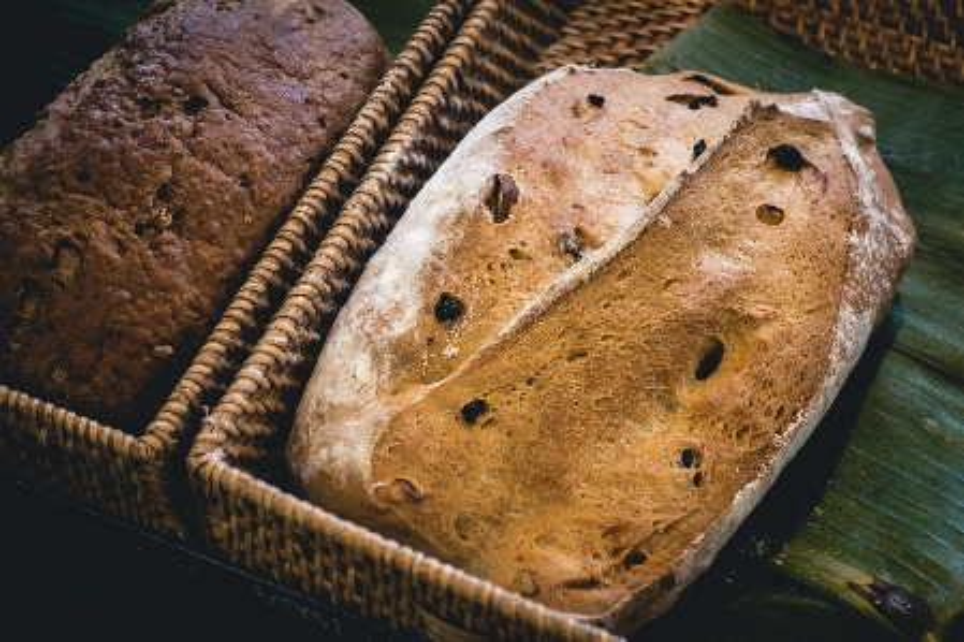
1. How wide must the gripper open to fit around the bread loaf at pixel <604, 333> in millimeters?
157
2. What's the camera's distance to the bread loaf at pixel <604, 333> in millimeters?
483
